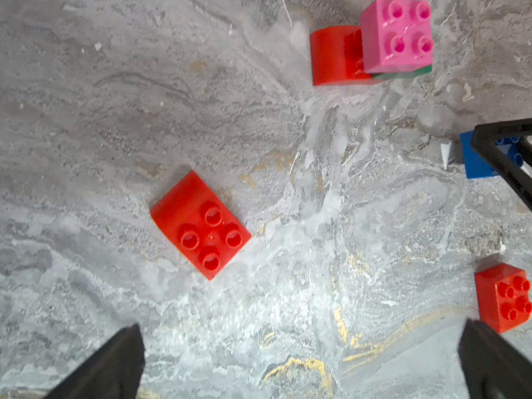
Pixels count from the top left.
Judging by the photo, is the small red studded plastic brick at (x=194, y=220) more to the left or more to the right than the pink brick at (x=394, y=20)?
left
For the pink brick at (x=394, y=20) to reach the small red studded plastic brick at (x=194, y=220), which vertical direction in the image does it need to move?
down
